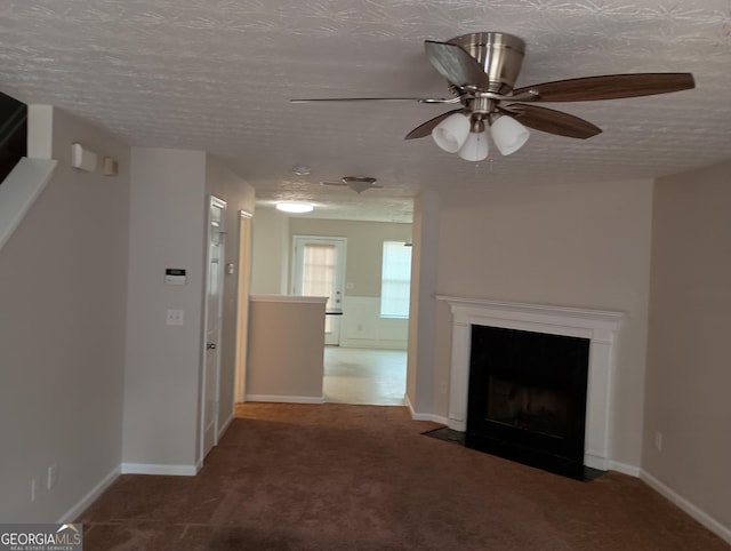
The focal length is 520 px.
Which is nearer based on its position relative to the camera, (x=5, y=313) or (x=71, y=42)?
(x=71, y=42)

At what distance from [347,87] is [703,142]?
2100 millimetres

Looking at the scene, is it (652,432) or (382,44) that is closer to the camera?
(382,44)

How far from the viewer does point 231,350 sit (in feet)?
15.9

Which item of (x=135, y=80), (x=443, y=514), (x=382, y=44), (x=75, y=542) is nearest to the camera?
(x=382, y=44)

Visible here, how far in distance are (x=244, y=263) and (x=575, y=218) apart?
10.9ft

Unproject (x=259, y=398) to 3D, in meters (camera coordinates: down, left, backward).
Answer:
(1.39, 1.19, -5.86)

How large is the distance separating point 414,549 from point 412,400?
2.65m

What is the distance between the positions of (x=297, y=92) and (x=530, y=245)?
3.14 metres

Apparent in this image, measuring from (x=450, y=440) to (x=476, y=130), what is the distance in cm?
362

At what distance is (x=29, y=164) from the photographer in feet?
8.70

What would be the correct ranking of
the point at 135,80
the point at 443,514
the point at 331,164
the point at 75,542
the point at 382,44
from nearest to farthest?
the point at 382,44 → the point at 135,80 → the point at 75,542 → the point at 443,514 → the point at 331,164

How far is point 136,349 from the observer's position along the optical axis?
148 inches

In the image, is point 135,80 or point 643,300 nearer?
point 135,80

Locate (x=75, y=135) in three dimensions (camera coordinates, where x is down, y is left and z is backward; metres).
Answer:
(-0.79, 1.64, -2.94)

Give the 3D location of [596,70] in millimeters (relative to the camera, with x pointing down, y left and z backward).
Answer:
(-762, -860, -1928)

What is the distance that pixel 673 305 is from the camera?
3834 millimetres

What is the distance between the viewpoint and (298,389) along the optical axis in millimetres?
5871

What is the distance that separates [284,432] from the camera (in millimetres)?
4820

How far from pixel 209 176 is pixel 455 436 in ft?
10.5

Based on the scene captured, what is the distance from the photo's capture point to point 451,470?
4.08 meters

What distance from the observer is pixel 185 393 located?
12.5 feet

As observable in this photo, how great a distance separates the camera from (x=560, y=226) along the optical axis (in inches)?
181
